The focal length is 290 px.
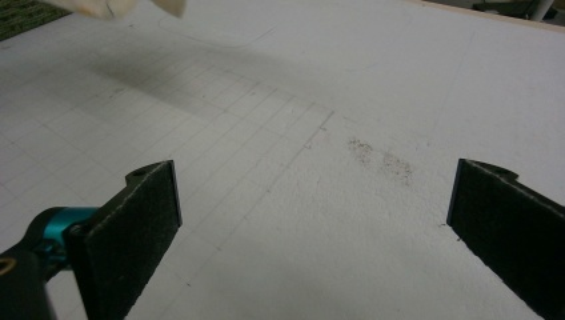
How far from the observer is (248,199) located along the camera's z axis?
0.185m

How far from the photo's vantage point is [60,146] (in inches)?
8.76

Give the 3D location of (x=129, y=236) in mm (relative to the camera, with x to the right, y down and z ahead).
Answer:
(-37, 19, 69)

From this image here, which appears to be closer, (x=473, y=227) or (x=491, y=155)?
(x=473, y=227)

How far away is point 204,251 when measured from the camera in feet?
0.534

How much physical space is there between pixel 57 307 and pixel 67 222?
0.109 meters

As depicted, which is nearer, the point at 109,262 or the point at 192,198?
the point at 109,262

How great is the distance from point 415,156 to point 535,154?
3.36 inches

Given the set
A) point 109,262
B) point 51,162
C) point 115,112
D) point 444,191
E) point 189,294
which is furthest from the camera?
point 115,112

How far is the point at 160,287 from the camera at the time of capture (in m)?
0.150

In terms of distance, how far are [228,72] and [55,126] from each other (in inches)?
6.08

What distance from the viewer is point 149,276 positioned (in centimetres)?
7.6

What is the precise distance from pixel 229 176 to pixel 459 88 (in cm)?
21.7

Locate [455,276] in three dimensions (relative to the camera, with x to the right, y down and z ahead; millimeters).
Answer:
(90, 61, 150)

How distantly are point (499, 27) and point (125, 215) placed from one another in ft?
1.403

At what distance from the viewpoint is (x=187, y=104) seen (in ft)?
0.829

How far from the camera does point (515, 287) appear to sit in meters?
0.069

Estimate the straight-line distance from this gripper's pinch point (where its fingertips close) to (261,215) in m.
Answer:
0.074

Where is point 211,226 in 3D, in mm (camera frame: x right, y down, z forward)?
(-42, 40, 173)

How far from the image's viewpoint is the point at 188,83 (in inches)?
10.81

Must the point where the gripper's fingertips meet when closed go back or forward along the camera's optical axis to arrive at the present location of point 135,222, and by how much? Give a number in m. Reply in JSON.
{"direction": "back", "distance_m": 0.041}

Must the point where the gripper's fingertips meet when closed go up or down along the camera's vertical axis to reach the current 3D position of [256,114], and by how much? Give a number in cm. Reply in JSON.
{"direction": "up", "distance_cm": 4.4}

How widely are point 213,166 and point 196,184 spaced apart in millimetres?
19

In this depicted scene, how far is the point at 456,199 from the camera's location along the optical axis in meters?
0.088

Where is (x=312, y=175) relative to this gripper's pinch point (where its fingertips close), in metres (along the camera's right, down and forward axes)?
(0.012, 0.004, 0.085)

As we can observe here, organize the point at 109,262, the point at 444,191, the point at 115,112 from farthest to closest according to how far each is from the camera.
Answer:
1. the point at 115,112
2. the point at 444,191
3. the point at 109,262
